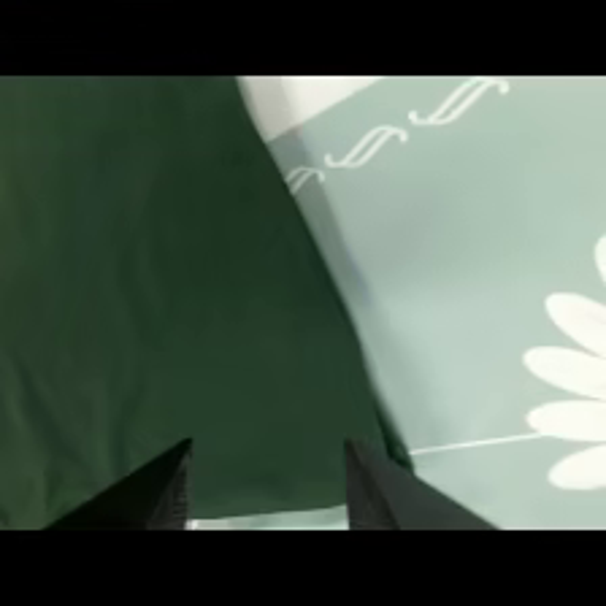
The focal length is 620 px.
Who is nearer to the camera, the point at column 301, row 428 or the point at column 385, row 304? point at column 385, row 304
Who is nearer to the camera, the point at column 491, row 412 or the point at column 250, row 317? point at column 491, row 412
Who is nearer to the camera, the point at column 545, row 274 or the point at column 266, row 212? point at column 545, row 274
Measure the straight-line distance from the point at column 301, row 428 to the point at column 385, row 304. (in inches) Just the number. 3.0
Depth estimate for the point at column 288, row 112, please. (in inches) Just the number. 9.5
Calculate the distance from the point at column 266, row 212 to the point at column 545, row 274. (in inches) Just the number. 4.3
